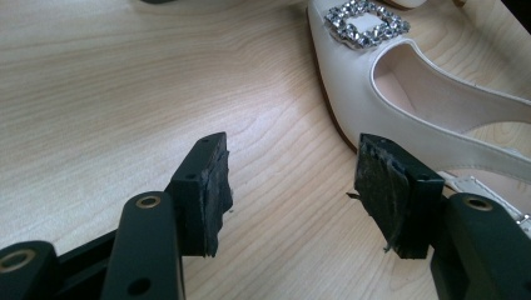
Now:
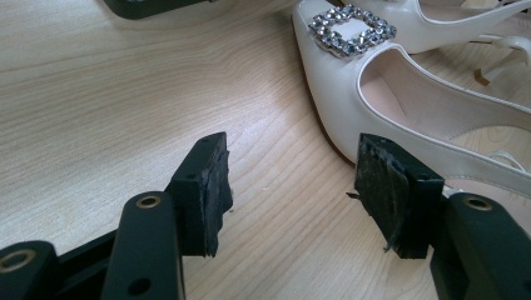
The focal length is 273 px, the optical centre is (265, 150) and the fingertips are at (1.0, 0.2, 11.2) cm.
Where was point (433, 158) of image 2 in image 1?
[445, 148]
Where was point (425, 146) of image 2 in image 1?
[437, 137]
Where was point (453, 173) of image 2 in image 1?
[464, 163]
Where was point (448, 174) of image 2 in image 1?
[459, 164]
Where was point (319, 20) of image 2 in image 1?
[335, 12]
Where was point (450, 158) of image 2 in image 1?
[461, 148]
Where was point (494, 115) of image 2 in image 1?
[504, 111]
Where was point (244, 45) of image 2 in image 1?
[260, 35]
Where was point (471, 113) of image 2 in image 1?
[481, 108]
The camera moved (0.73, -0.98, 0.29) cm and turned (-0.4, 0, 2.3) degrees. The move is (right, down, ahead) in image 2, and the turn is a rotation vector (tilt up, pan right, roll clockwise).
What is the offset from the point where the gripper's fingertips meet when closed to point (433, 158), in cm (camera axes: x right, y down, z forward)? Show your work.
In image 1: (445, 148)
Lens distortion: small
With the camera's turn undone = (445, 148) rotated by (0.4, 0, -2.3) degrees = (445, 139)
Disparity in y = 139 - 158 = -19 px
Pixels from centre = 139 - 150 = -11 px
Depth = (focal length · move down - pixels from centre · move ahead) / disparity = (273 · (-0.98) - (-11) · 0.29) / (-19) = (-267.54 - (-3.19)) / (-19) = -264.35 / (-19) = 13.9 cm
Right of the camera = (x - centre x) · depth / focal length = (433 - 265) · 13.9 / 273 = 8.6 cm
Down from the camera = (y - centre y) · depth / focal length = (158 - 150) · 13.9 / 273 = 0.4 cm
Offset = (right, down, depth) - fingertips = (8.6, 0.4, 13.9) - (1.0, 0.2, 11.2) = (7.6, 0.2, 2.7) cm
Between the fingers? no
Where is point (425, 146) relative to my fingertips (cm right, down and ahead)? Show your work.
In image 1: (437, 137)
Lens distortion: small
With the camera's turn undone = (437, 137) rotated by (0.4, 0, -2.3) degrees = (436, 128)
Disparity in y = 128 - 146 = -18 px
Pixels from centre = 128 - 150 = -22 px
Depth = (focal length · move down - pixels from centre · move ahead) / disparity = (273 · (-0.98) - (-22) · 0.29) / (-18) = (-267.54 - (-6.38)) / (-18) = -261.16 / (-18) = 14.5 cm
Right of the camera = (x - centre x) · depth / focal length = (425 - 265) · 14.5 / 273 = 8.5 cm
Down from the camera = (y - centre y) · depth / focal length = (146 - 150) · 14.5 / 273 = -0.2 cm
Offset = (right, down, depth) - fingertips = (8.5, -0.2, 14.5) - (1.0, 0.2, 11.2) = (7.5, -0.4, 3.3) cm
Between the fingers? no
